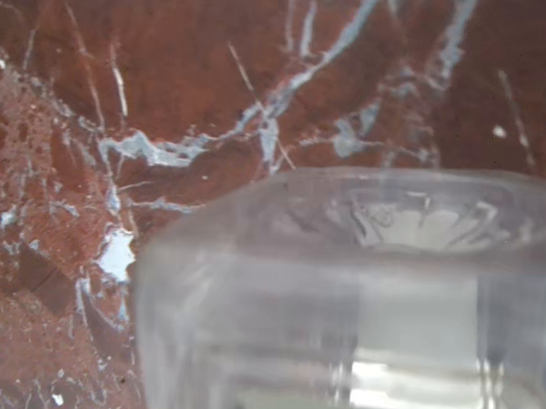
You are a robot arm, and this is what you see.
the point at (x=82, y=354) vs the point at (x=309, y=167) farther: The point at (x=82, y=354)
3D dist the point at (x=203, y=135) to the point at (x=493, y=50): 0.082 meters
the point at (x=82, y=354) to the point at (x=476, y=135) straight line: 0.167 meters
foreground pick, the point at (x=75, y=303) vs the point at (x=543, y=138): The point at (x=543, y=138)
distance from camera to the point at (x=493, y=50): 0.078 meters
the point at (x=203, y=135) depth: 0.131 meters
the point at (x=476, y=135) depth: 0.083 meters
